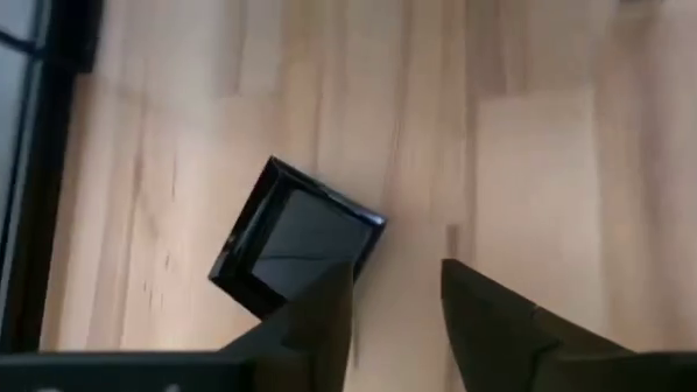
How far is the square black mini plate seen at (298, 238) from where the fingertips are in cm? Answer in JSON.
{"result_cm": 6.8}
